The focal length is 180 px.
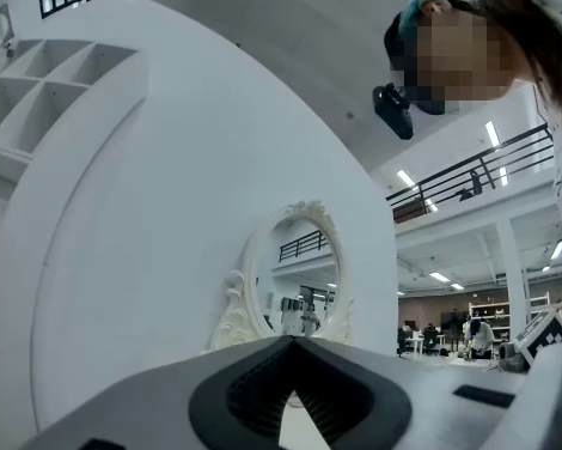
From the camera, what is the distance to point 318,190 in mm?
1046

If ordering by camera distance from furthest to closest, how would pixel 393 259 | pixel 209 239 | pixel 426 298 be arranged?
pixel 426 298
pixel 393 259
pixel 209 239

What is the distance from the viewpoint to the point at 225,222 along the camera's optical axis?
72.1 centimetres

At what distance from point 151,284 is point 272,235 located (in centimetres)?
50.0

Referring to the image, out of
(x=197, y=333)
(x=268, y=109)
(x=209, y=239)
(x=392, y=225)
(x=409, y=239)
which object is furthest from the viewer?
(x=409, y=239)

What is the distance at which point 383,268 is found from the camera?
1125mm

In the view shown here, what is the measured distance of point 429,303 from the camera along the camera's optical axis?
17.643ft

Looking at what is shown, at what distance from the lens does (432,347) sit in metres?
4.135

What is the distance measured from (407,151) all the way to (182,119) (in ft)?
17.421

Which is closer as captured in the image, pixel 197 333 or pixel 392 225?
pixel 197 333

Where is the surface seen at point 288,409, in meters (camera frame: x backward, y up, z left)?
(-0.386, -0.561, -0.014)

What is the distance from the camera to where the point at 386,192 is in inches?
219.92

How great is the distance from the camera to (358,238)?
108.1cm

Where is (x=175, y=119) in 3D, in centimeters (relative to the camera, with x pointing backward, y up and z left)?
(-76.6, 51.9, 50.9)

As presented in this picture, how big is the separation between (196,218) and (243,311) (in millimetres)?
391

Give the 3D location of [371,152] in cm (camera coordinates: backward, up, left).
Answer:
(-467.5, 210.9, -250.8)

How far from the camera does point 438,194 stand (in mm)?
2998

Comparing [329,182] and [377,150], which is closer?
[329,182]

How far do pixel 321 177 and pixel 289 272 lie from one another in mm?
632

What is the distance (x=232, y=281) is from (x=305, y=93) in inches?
203.71

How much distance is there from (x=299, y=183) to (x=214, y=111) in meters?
0.605

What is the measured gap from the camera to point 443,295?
5.007 metres

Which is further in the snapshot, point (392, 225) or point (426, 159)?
point (426, 159)
